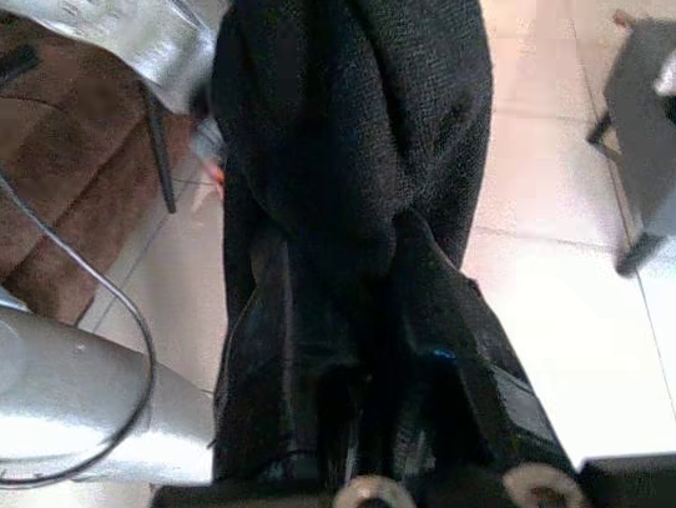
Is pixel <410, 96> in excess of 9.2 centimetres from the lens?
No
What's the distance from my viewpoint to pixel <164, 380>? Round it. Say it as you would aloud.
Thirty-three centimetres
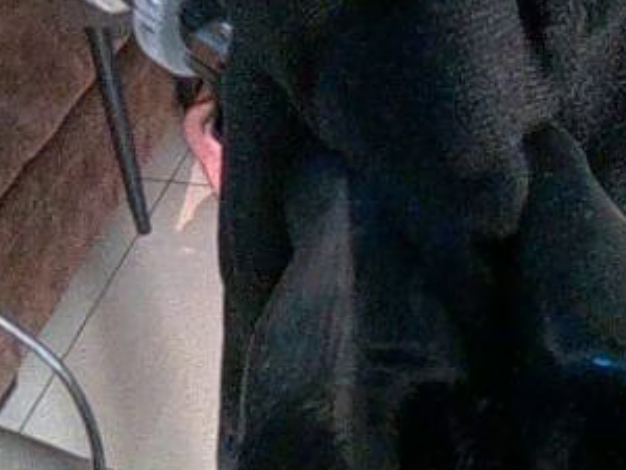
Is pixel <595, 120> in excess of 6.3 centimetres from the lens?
Yes
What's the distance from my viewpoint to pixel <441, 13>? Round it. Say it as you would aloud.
Six centimetres
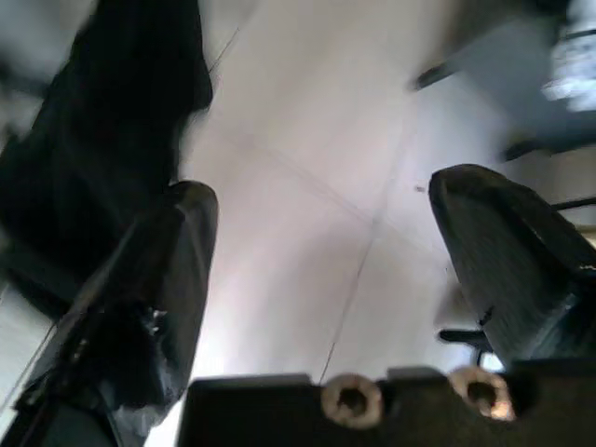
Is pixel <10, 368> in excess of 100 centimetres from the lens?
No
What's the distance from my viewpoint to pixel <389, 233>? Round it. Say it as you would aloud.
One hundred one centimetres
